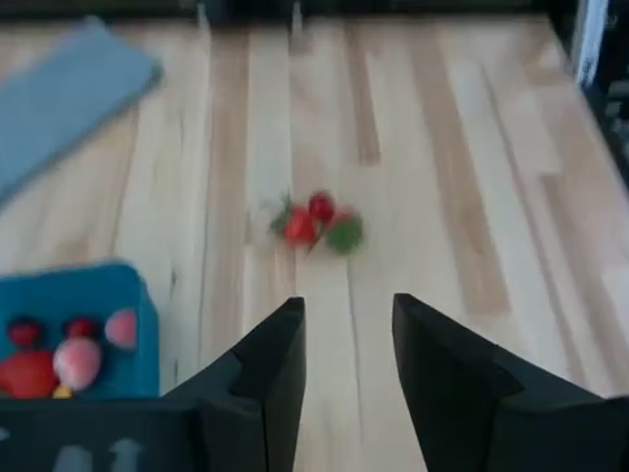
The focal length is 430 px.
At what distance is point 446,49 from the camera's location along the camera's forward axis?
494 mm

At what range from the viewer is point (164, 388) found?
1.029 feet

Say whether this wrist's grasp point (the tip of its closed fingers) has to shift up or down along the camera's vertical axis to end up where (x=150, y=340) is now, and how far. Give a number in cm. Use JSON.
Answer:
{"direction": "down", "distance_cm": 5.4}

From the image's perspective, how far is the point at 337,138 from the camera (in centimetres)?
42.8

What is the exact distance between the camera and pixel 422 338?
0.083 metres

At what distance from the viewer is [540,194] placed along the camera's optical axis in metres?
0.405

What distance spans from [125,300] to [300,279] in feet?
0.454

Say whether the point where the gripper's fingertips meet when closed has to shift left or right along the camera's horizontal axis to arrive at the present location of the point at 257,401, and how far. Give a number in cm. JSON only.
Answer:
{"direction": "left", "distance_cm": 1.6}

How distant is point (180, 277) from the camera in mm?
355

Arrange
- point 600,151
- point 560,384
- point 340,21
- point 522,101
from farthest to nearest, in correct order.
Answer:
point 340,21 → point 522,101 → point 600,151 → point 560,384

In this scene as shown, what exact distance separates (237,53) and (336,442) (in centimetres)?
41.2

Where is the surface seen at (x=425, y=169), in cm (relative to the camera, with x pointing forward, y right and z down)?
(41.4, 10.7, -6.4)

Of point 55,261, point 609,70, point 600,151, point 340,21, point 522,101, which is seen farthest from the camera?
point 609,70

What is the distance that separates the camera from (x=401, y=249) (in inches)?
14.70

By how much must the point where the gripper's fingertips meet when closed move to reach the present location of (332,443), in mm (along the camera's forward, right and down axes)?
(191, 4, 128)

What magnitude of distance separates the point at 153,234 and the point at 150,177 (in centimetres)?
6.2

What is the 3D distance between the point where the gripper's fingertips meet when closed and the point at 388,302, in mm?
250

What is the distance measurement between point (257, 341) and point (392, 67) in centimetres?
46.1

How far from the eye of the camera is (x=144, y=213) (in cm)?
38.2

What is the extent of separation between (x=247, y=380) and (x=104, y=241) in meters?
0.351

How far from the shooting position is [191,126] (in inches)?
16.92

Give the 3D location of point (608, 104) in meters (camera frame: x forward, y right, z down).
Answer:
(0.646, 0.446, -0.200)

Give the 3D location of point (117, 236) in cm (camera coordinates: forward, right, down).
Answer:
(37.1, -17.4, 0.1)

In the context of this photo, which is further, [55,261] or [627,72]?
[627,72]

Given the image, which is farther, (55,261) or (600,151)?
(600,151)

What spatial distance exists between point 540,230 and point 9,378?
43.7 centimetres

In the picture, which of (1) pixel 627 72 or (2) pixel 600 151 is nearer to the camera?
(2) pixel 600 151
